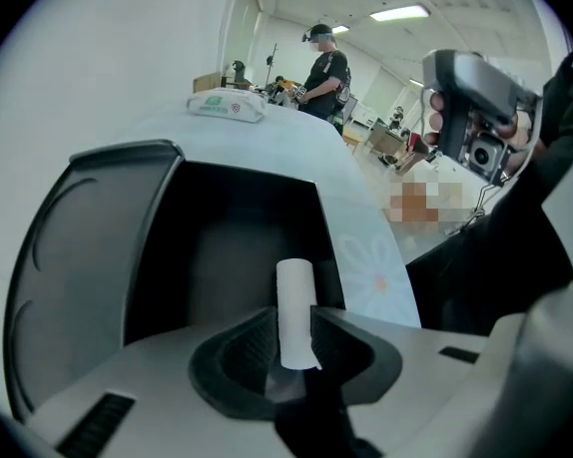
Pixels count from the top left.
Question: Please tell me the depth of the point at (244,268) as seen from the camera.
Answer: 14.2 centimetres

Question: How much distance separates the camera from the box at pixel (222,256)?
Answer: 14.2 centimetres

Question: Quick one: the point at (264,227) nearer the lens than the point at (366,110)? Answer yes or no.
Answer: yes

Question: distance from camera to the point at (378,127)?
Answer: 244.1 centimetres

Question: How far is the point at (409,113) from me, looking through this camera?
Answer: 213.2 centimetres

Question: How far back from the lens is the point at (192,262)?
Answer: 13.0 centimetres

